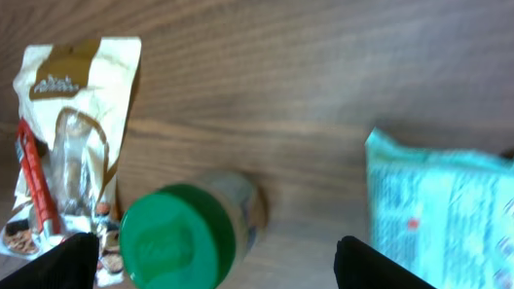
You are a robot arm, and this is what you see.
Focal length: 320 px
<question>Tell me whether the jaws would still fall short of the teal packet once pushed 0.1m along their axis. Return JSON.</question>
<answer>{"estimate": false}</answer>
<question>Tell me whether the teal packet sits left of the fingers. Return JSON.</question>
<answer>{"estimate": false}</answer>
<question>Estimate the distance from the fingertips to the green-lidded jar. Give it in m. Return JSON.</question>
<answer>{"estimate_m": 0.068}</answer>
